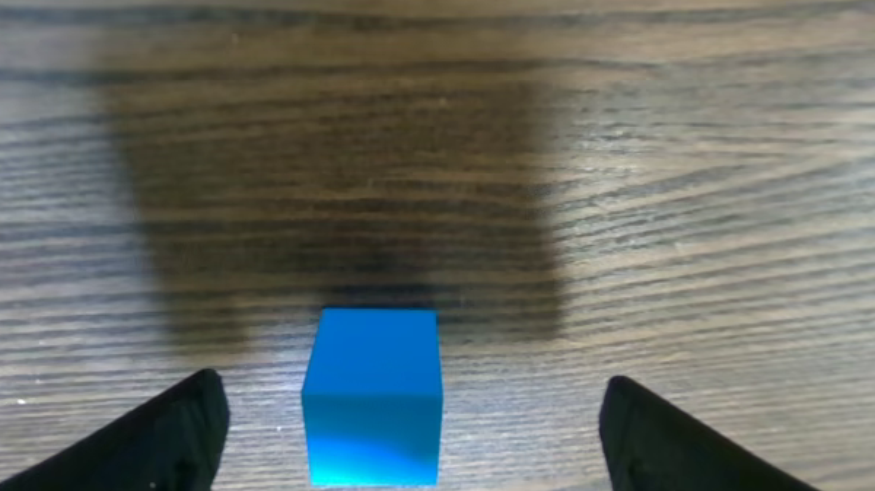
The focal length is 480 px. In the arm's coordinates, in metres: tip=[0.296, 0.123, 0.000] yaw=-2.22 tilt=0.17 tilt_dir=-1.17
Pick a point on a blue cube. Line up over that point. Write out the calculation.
Blue cube: pixel (374, 398)
Where the gripper would land: (415, 395)
Offset right in the image: about -0.007 m
Offset up in the image: about 0.008 m
Image right, in the arm's axes = (cos(yaw), sin(yaw)) = (cos(-2.22), sin(-2.22)) = (-0.605, -0.797)
Image up, in the arm's axes = (-sin(yaw), cos(yaw)) = (0.797, -0.605)
Move = offset right * image right + offset up * image up = -0.007 * (-0.605, -0.797) + 0.008 * (0.797, -0.605) = (0.011, 0.001) m
New position = tip + move = (0.296, 0.123) + (0.011, 0.001) = (0.307, 0.124) m
Length of the move = sqrt(0.011^2 + 0.001^2) = 0.011 m
Lined up before the move (within 0.02 m)? 0.011 < 0.02, so yes
